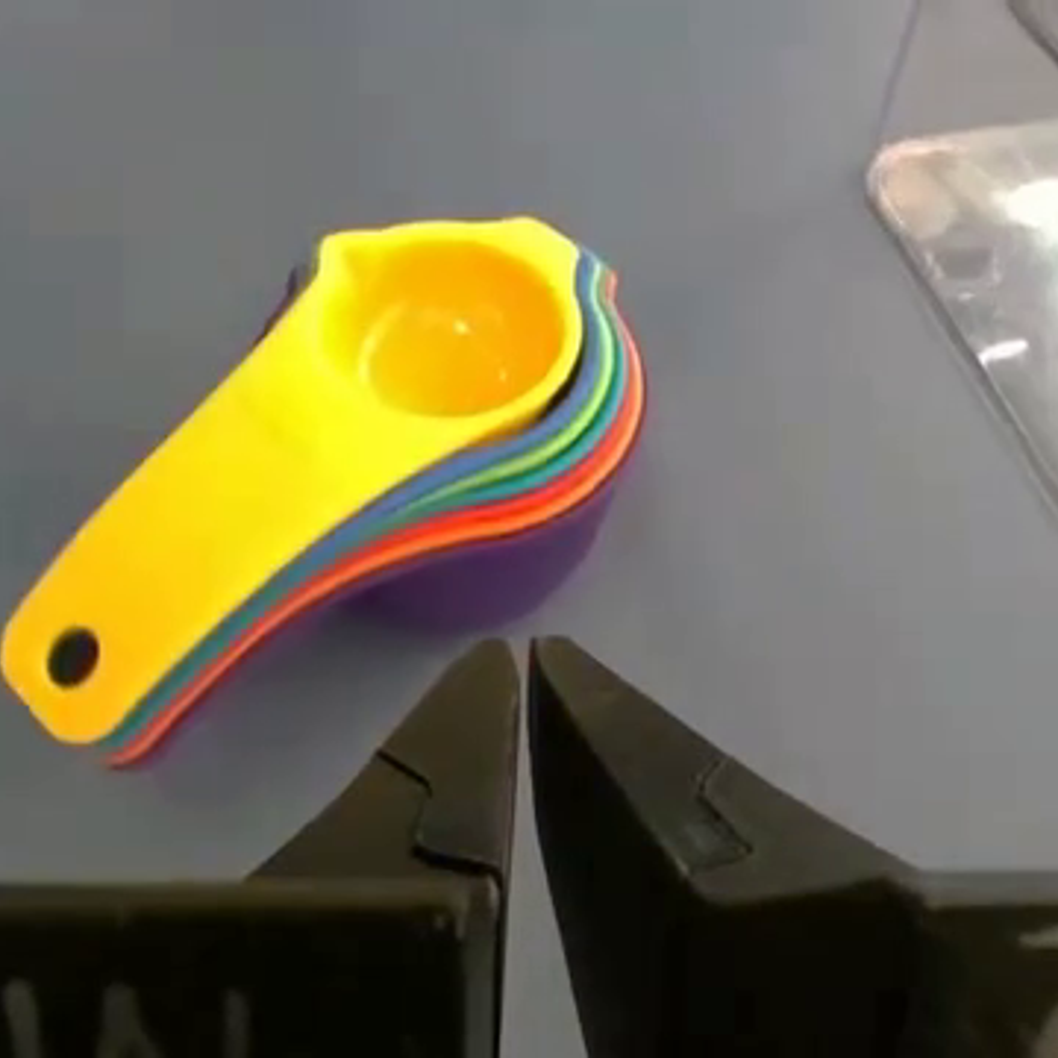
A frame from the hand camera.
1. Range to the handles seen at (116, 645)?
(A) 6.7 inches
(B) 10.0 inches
(A) 6.7 inches
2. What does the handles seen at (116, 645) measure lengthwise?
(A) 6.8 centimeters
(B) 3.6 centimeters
(A) 6.8 centimeters
